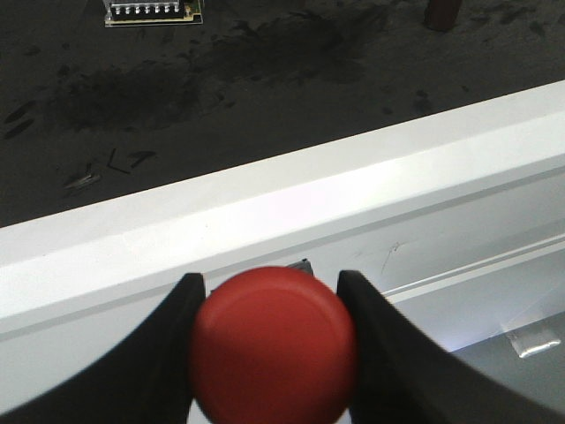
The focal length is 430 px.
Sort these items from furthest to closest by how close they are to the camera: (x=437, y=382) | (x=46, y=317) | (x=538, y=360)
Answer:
(x=538, y=360), (x=46, y=317), (x=437, y=382)

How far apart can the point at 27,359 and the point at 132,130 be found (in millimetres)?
186

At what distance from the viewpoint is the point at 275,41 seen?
416 millimetres

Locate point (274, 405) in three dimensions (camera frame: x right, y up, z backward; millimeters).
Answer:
(0, -44, -91)

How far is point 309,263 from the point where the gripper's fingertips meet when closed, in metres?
0.221

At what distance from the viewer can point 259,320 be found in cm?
9.6

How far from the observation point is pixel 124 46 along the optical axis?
418mm

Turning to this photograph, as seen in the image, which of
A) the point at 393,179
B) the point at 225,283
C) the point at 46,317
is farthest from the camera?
the point at 393,179

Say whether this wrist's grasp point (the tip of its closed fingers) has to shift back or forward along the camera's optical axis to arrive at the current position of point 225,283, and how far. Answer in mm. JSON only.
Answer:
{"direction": "back", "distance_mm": 18}

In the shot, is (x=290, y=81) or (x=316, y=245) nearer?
(x=316, y=245)

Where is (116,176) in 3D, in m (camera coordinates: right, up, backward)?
(-0.117, 0.012, -0.328)

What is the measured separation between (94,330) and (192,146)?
0.500 feet

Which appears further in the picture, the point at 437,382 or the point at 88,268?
the point at 88,268

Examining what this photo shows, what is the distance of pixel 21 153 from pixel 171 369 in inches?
12.78

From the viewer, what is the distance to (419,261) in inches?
16.88

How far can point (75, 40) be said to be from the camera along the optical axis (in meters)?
0.426

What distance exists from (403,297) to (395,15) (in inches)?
12.19

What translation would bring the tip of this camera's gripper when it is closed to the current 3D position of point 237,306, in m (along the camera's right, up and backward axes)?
(-0.008, 0.005, 0.024)

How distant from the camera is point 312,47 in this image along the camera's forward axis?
0.409 metres

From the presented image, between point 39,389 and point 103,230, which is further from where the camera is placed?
point 39,389

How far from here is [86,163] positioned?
336 millimetres

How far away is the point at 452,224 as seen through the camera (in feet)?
1.243

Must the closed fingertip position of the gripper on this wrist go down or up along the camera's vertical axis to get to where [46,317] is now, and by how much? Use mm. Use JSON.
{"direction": "down", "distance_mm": 44}

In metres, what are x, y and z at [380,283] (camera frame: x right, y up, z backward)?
(0.111, -0.094, -0.448)

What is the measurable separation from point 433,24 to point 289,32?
136 millimetres

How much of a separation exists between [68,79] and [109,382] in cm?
38.4

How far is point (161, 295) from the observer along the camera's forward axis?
0.305 meters
